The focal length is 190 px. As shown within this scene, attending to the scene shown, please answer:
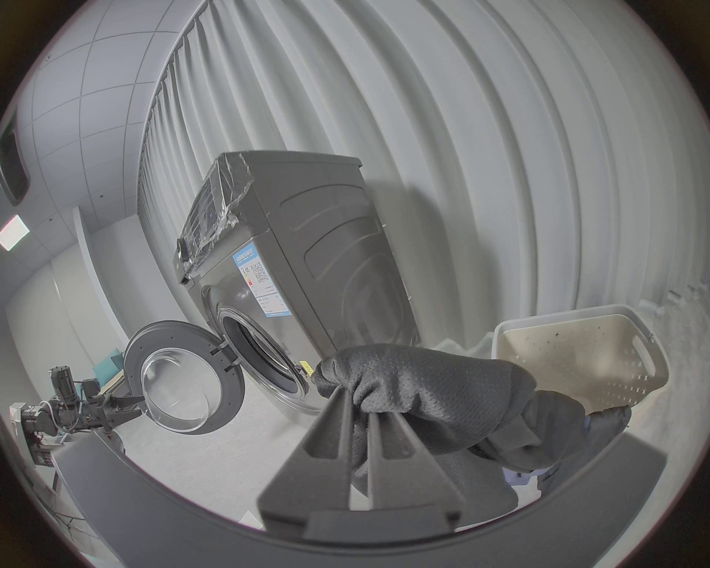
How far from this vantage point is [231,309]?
395 millimetres

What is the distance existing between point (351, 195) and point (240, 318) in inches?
14.55

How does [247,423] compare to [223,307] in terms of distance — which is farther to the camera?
[247,423]

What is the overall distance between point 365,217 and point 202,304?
0.536 metres

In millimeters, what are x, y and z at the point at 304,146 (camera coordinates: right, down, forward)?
(-199, -537, 638)

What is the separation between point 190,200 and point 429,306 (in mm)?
1835

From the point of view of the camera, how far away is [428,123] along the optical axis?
0.467 metres

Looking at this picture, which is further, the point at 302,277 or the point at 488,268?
the point at 488,268

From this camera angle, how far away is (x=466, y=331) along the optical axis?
0.716 m

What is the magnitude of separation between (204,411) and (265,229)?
2.458 feet

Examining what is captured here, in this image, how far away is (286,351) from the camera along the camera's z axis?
1.148 ft

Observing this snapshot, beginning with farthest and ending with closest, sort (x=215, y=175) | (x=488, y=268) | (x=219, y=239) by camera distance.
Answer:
1. (x=488, y=268)
2. (x=219, y=239)
3. (x=215, y=175)

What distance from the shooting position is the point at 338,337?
0.309 meters

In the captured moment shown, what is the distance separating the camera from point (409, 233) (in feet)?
2.252

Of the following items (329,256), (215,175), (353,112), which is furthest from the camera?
(353,112)

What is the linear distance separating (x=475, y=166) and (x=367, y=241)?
17.84 inches

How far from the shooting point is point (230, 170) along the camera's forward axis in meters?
0.194

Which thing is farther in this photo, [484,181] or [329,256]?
[484,181]

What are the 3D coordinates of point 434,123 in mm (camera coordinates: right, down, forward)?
(250, -512, 474)

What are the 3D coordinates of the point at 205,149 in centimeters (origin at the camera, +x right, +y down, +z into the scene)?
(-94.0, -83.9, 84.9)

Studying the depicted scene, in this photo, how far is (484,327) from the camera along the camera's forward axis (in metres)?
0.726

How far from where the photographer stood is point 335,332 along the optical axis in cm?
30.7

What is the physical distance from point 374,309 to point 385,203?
407 mm
